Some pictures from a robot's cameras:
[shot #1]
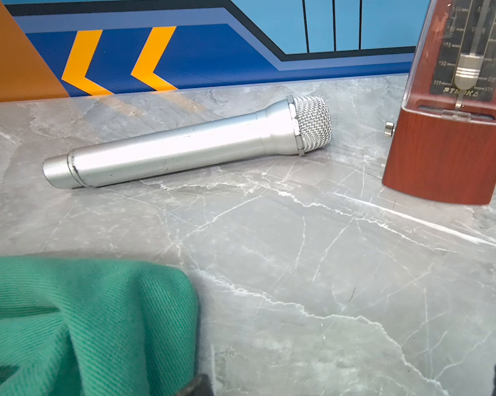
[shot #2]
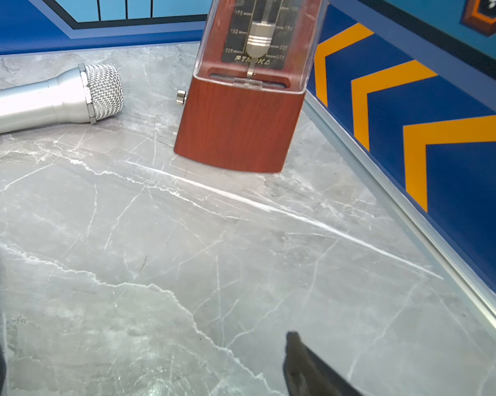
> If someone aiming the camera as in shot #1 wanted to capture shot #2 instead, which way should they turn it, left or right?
Right
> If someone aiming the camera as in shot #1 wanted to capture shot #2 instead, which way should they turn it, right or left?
Right
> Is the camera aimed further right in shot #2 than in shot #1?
Yes
